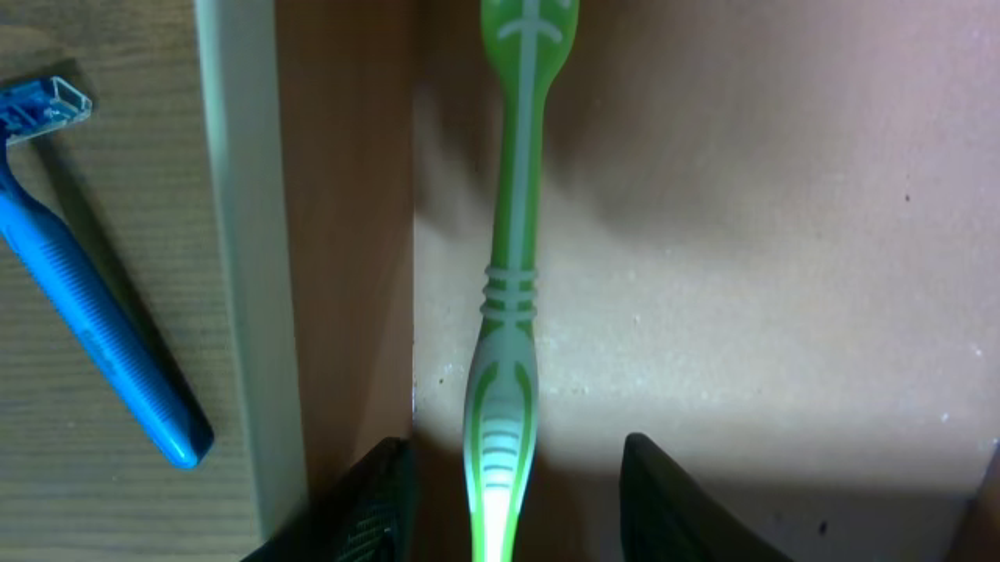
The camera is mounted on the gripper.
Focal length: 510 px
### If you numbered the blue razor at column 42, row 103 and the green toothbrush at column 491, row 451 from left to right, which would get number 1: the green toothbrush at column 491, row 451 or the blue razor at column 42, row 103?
the blue razor

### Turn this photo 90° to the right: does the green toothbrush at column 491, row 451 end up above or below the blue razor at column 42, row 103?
below

